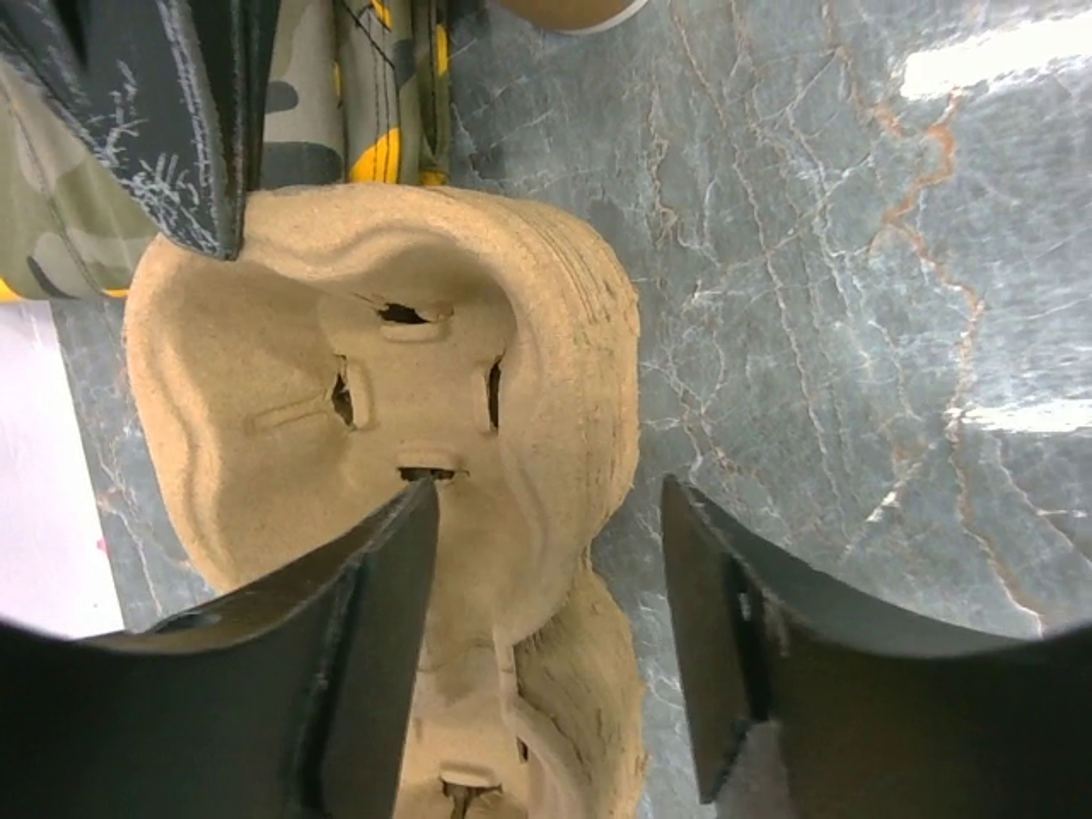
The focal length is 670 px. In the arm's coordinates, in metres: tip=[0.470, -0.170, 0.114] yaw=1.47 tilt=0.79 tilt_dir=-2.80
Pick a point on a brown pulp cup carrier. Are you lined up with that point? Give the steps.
Brown pulp cup carrier: pixel (393, 336)
Spot straight below the gripper: (548, 495)
Offset right in the picture ≈ -0.052 m
Offset up in the picture ≈ 0.033 m
Picture right, in the arm's axes = (cos(yaw), sin(yaw)) = (cos(1.47), sin(1.47)) = (0.101, 0.995)
Picture up, in the arm's axes = (-sin(yaw), cos(yaw)) = (-0.995, 0.101)
Move = offset right × picture right + offset up × picture up = -0.052 × (0.101, 0.995) + 0.033 × (-0.995, 0.101) = (-0.038, -0.048) m
New position = tip + move = (0.470, -0.170) + (-0.038, -0.048) = (0.432, -0.218) m
Distance to move = √((-0.038)² + (-0.048)²) = 0.061 m
Lined up (within 0.02 m)? 0.061 ≥ 0.02, so no
